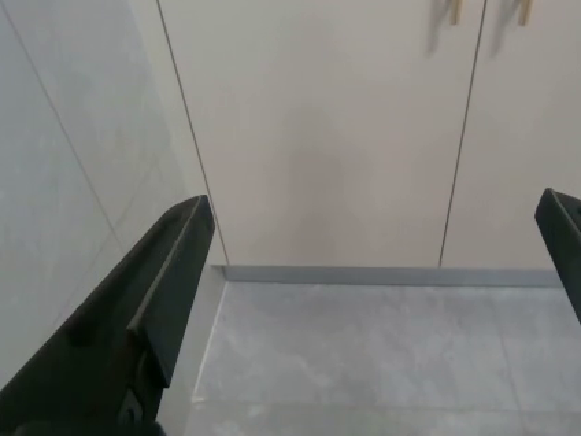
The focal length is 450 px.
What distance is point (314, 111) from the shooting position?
627 millimetres

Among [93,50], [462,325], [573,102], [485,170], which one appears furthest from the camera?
[462,325]

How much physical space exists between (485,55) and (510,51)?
0.104ft

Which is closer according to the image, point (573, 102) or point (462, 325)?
point (573, 102)

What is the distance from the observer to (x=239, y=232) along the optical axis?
31.00 inches

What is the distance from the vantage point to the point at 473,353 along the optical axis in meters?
0.783

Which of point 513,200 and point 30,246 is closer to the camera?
point 30,246

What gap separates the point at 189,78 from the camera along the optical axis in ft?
2.016

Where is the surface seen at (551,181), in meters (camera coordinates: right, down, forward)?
(0.417, -0.059, 0.662)

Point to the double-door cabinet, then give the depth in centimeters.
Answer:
[318, 114], 62.9 centimeters

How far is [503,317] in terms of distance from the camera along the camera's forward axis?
0.829 m

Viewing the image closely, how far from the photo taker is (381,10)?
532 millimetres

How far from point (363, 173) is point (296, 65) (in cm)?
19.6

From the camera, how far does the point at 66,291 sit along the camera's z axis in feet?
1.533

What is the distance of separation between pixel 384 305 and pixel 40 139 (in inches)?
26.01

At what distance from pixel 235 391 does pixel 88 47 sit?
575 mm

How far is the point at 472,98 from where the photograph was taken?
589 mm

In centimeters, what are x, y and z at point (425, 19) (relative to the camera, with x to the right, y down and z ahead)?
(16.6, -24.5, 53.3)
